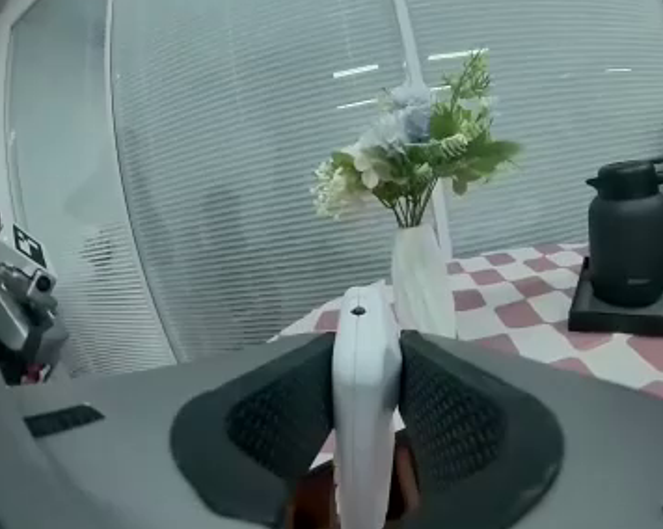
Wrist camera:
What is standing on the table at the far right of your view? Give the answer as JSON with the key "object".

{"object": "a dark jug on a black tray"}

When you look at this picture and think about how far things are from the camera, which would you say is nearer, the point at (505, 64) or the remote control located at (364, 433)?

remote control located at (364, 433)

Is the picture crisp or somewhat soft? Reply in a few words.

Somewhat soft and hazy

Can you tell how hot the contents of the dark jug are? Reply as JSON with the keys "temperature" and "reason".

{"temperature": null, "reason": "A photo can't show how hot the contents are."}

